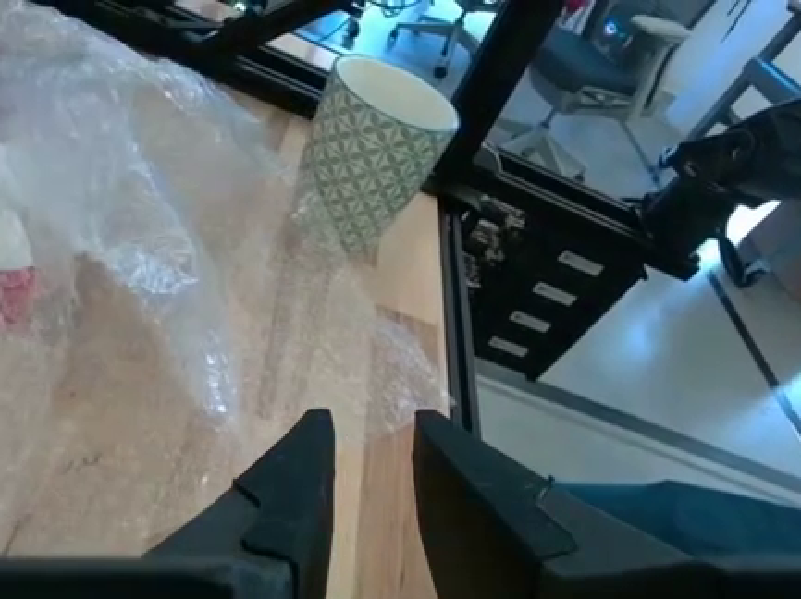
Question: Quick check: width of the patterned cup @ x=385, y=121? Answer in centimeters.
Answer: About 7.5 cm, judging by the image.

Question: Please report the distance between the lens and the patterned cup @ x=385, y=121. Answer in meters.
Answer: Close to 0.333 m.

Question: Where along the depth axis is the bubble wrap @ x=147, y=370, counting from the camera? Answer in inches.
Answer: Approximately 11.4 in.

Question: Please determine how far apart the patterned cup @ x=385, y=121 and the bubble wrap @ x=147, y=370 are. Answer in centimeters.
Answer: approx 18.7 cm

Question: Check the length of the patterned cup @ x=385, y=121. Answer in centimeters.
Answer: Estimated 10.5 cm.

